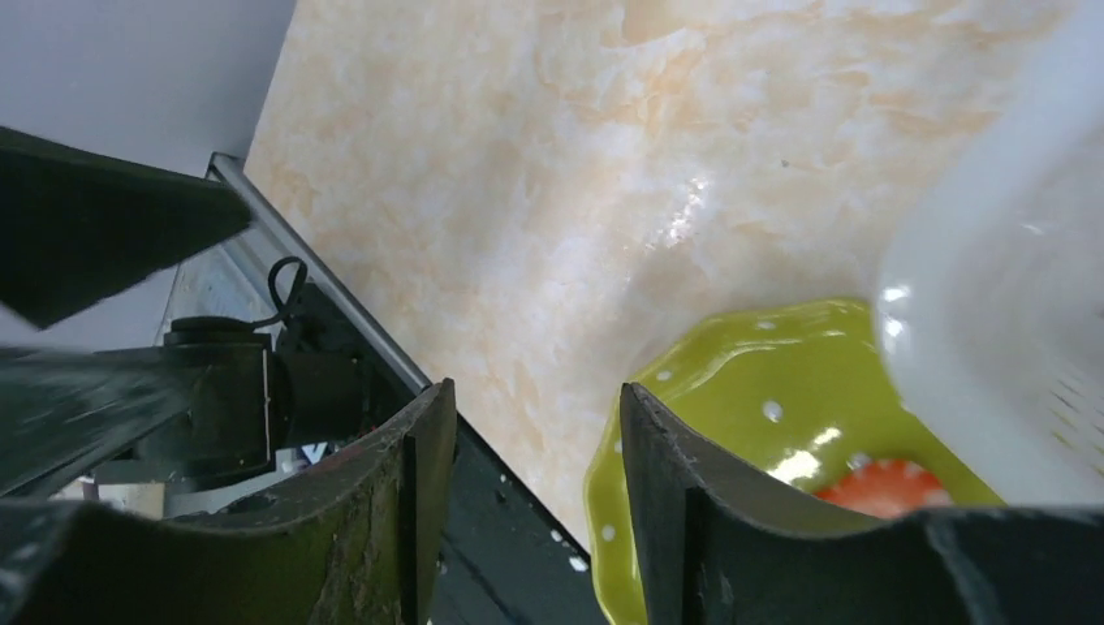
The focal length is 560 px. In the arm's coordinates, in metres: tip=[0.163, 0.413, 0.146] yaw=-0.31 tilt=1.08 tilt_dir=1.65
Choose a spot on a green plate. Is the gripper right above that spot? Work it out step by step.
Green plate: pixel (772, 380)
Going straight down, the gripper lands at: (699, 383)
Gap right in the picture ≈ 0.030 m
Gap up in the picture ≈ 0.001 m
Picture right, in the arm's axes = (cos(yaw), sin(yaw)) = (cos(-0.31), sin(-0.31)) = (0.952, -0.305)
Picture up, in the arm's axes = (-sin(yaw), cos(yaw)) = (0.305, 0.952)
Move = gap right × picture right + gap up × picture up = 0.030 × (0.952, -0.305) + 0.001 × (0.305, 0.952) = (0.029, -0.008) m
Target = tip + move = (0.163, 0.413) + (0.029, -0.008) = (0.192, 0.405) m
Length of the move = √(0.029² + (-0.008)²) = 0.030 m
Lined up (within 0.02 m)? 0.030 ≥ 0.02, so no
